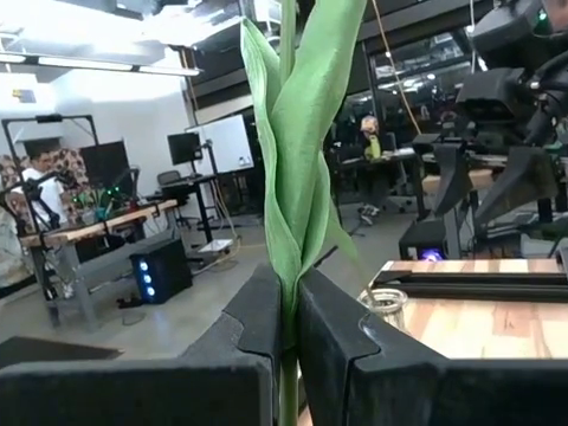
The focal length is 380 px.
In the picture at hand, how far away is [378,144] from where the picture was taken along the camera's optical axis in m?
4.463

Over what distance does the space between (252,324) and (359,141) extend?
4.731 m

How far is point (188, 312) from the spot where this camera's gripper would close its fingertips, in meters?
3.148

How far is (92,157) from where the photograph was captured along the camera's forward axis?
3.749 meters

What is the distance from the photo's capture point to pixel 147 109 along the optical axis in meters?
5.309

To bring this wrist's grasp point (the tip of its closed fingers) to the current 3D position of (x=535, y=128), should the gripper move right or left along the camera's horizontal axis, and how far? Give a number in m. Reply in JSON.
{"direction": "right", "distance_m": 0.233}

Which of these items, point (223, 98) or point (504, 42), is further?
point (223, 98)

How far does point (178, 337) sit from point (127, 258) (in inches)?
44.91

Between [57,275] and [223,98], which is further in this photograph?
[223,98]

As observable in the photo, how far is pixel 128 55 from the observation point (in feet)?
15.441

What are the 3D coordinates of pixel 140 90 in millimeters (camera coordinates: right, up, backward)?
(-2035, 1726, -5244)

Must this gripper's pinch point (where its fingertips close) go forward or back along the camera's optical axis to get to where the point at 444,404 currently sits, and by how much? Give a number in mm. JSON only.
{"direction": "back", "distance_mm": 72}

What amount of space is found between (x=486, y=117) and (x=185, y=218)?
5.309 metres

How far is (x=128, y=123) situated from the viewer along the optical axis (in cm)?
507.6

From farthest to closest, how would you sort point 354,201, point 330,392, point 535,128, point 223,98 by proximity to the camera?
point 223,98 → point 354,201 → point 535,128 → point 330,392

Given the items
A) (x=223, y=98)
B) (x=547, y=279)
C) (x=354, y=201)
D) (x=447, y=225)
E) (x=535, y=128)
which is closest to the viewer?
(x=535, y=128)

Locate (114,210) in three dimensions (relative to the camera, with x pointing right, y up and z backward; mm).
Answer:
(-1625, 28, -3523)

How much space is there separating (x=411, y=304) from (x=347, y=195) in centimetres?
425.8

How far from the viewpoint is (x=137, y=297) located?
347.4 cm

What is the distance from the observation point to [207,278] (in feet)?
12.514

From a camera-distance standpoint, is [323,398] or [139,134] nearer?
[323,398]

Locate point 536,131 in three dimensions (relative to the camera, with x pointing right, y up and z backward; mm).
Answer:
(235, 76, -377)

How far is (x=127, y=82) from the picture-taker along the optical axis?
201.64 inches

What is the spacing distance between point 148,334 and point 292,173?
303.6 centimetres

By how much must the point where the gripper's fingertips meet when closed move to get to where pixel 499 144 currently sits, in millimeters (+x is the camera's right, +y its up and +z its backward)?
(212, 88, -288)

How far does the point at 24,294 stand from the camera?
425.5 cm

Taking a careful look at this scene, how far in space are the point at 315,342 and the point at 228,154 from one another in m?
5.608
